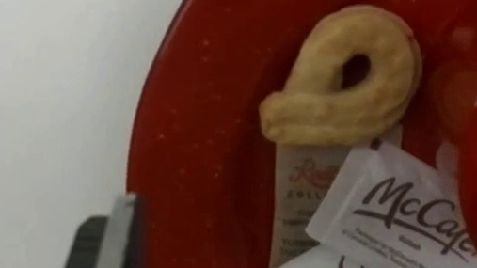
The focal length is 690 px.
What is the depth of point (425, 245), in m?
0.229
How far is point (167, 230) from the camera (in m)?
0.251
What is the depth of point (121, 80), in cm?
24.9
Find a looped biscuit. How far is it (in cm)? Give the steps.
Pixel: (319, 114)
Edges: (307, 144), (397, 16)
Size in pixels = √((397 − 307)² + (144 − 16)²) = 156 px
True size ≈ 4.9 cm
Distance from the camera = focal length × true size / size in pixels = 690 × 4.9 / 156 = 21.7 cm
